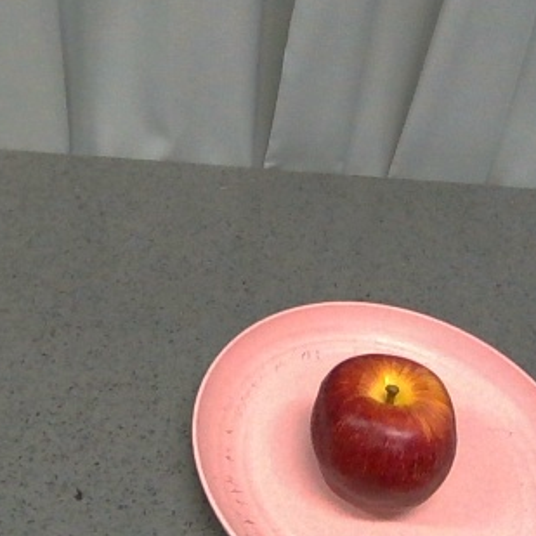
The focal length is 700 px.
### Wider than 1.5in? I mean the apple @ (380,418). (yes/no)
Yes

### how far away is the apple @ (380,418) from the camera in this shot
354mm

